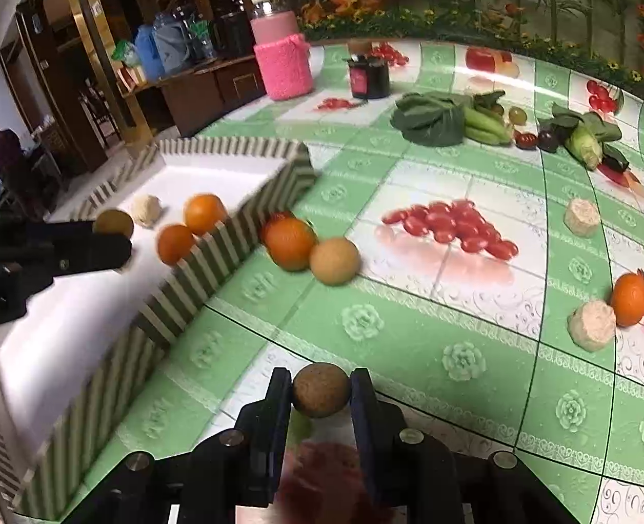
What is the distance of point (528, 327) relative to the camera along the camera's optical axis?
144mm

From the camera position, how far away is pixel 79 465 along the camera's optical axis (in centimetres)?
10.8

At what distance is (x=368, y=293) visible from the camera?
0.177 m

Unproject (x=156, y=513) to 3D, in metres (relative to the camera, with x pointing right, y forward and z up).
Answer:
(-0.039, 0.048, -0.057)

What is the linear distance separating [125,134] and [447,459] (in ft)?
8.543

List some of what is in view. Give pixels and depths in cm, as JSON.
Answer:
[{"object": "brown ball", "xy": [320, 389], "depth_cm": 10.5}]

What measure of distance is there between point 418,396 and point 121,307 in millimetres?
205

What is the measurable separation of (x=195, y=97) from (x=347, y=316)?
159.4 centimetres

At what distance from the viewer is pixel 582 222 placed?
171 mm

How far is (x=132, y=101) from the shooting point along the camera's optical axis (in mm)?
1613

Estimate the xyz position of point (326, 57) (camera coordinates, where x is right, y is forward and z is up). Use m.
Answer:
(0.011, 0.530, 0.406)

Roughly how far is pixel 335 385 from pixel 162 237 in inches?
6.36

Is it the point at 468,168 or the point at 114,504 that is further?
the point at 468,168

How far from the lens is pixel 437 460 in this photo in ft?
0.196

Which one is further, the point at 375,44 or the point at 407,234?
the point at 375,44

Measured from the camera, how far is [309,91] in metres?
0.464

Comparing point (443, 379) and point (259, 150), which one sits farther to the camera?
point (259, 150)

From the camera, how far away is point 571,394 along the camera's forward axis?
0.370ft
